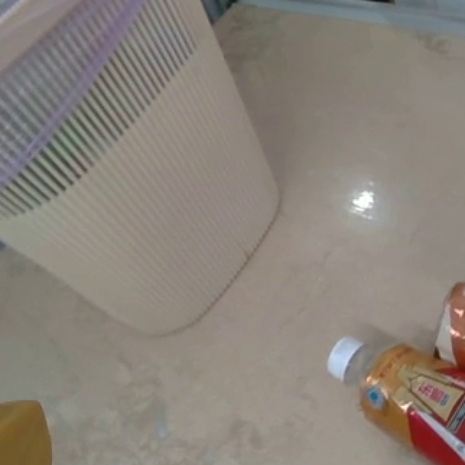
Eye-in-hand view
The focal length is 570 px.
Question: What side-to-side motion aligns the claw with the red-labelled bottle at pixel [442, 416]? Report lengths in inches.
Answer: 3.6 inches right.

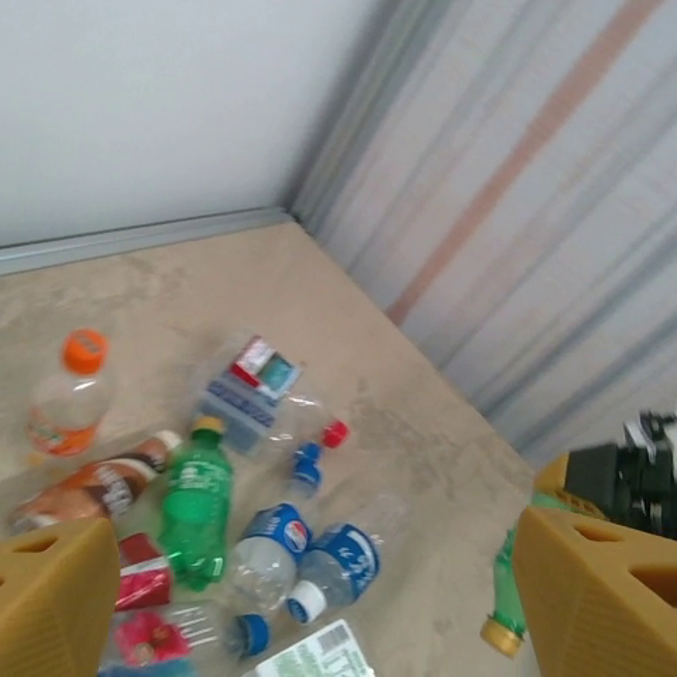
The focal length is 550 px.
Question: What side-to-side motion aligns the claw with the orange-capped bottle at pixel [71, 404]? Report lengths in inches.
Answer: 7.3 inches left.

